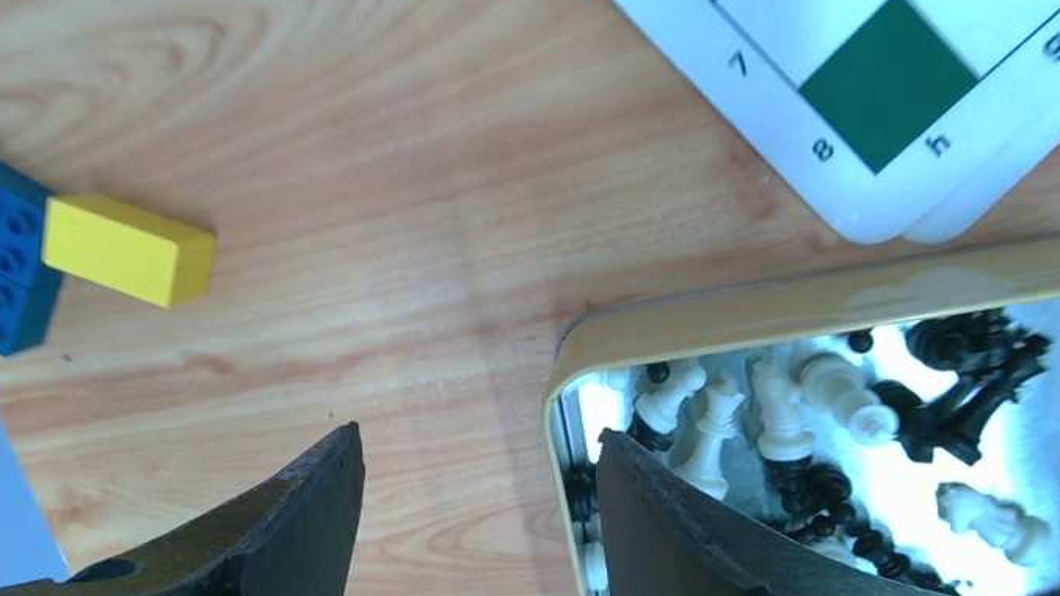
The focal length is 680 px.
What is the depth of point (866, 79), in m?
0.205
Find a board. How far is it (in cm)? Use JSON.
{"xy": [900, 87], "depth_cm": 20.4}
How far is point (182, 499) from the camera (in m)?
0.293
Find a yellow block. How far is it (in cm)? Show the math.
Location: (134, 251)
Edge pixels: (113, 288), (140, 209)
Span in the image = √((140 − 113)² + (288 − 209)²) = 83 px
Actual span ≈ 3.0 cm
Distance from the camera = focal length × actual span ÷ span in the image = 680 × 3.0 ÷ 83 = 24.6 cm
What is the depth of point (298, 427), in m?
0.273
